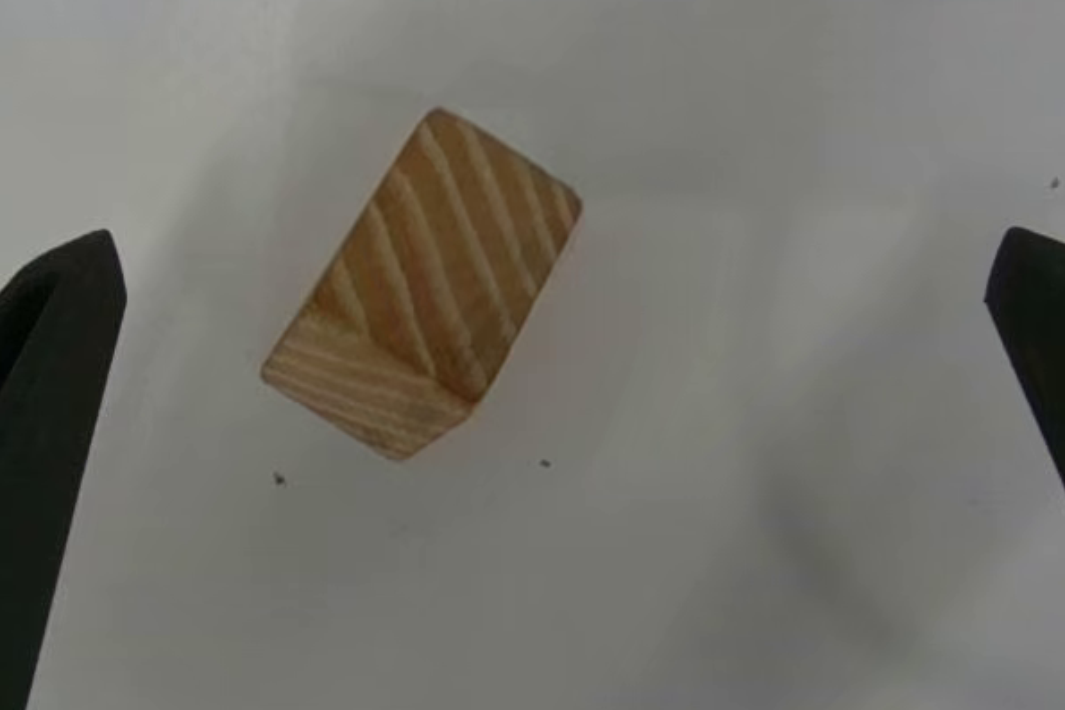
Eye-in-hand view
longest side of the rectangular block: 5 centimeters
